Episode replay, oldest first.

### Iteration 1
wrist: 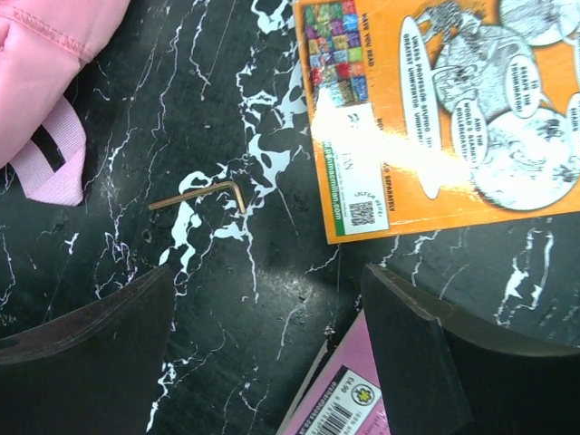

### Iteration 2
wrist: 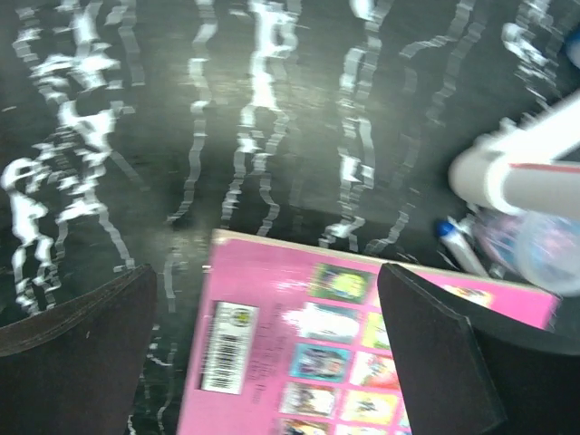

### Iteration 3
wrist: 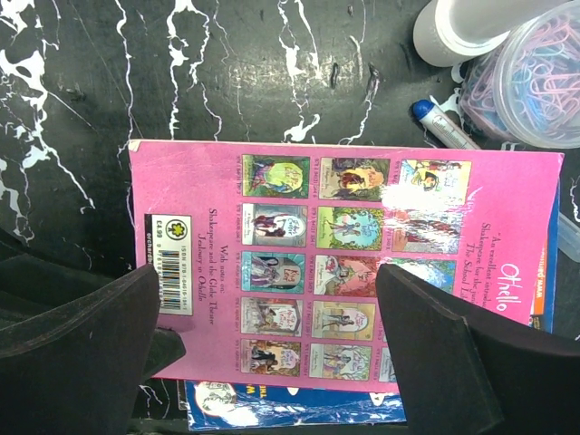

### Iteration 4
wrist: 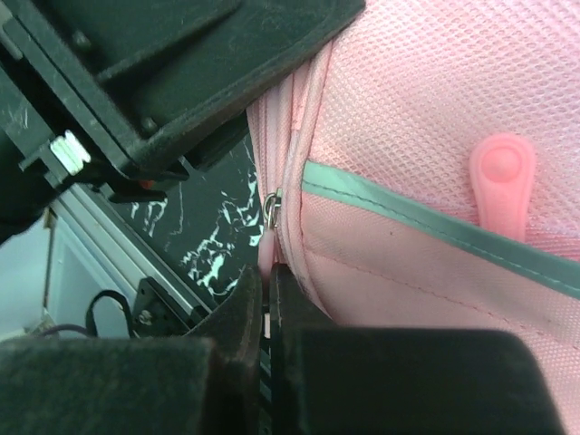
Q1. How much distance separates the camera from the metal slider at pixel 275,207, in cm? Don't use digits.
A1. fourteen centimetres

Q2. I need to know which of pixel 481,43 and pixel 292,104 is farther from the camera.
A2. pixel 292,104

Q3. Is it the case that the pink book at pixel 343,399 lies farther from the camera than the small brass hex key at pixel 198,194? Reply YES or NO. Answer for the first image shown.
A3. NO

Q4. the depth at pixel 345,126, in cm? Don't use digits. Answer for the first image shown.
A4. twenty-one centimetres

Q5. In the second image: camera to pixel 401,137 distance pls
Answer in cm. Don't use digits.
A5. twenty-five centimetres

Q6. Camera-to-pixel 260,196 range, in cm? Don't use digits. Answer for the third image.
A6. nineteen centimetres

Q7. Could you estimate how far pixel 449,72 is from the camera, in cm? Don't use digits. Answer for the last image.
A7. eleven centimetres

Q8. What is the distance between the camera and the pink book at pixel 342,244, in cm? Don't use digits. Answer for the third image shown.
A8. nineteen centimetres

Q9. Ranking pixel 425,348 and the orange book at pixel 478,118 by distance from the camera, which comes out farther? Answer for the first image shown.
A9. the orange book at pixel 478,118

